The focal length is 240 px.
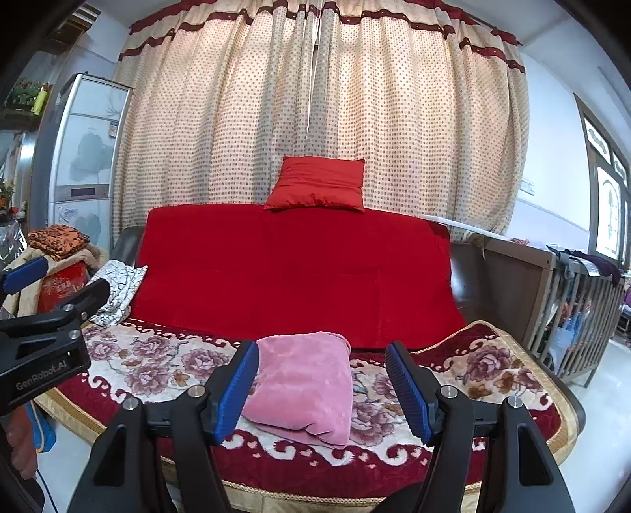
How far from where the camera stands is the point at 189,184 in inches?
43.91

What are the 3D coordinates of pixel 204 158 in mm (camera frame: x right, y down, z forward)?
(-616, -637, 1075)

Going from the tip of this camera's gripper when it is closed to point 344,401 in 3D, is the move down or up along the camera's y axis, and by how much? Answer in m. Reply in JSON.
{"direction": "down", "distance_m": 0.211}

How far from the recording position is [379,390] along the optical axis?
0.550 metres

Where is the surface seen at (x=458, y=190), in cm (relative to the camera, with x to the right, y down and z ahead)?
(74.4, -46.8, 108.5)

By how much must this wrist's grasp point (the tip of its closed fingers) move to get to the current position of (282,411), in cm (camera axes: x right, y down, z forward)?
(-6.4, 19.3, 24.0)

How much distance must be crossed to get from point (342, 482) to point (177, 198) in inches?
55.45

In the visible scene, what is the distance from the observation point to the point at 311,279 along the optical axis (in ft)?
2.861

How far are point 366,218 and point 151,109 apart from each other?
1.441m

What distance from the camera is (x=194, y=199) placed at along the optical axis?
1.138 metres

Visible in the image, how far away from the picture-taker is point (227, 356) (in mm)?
643

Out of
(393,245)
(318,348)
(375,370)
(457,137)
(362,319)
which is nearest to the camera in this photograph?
(318,348)

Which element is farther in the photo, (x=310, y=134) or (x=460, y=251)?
(x=310, y=134)

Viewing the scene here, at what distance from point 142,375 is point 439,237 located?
116.0cm

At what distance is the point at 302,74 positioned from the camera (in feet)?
3.159

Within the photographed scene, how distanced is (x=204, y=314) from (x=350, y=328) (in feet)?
1.718

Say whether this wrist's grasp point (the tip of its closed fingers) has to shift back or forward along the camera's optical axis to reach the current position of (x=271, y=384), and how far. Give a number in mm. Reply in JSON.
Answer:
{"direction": "forward", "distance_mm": 301}

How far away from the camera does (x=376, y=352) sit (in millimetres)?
768

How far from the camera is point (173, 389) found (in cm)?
46.0

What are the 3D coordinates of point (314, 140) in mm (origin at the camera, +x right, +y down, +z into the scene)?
(-27, -713, 1119)

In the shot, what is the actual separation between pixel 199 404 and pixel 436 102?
150.1 centimetres

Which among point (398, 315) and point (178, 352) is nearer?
point (178, 352)

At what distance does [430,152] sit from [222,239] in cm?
110.6

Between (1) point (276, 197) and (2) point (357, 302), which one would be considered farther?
(1) point (276, 197)

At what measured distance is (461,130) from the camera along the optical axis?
980 mm

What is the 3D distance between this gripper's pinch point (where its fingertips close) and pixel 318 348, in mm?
451

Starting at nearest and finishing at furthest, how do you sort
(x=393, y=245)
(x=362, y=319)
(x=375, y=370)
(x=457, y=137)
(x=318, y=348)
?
(x=318, y=348)
(x=375, y=370)
(x=362, y=319)
(x=393, y=245)
(x=457, y=137)
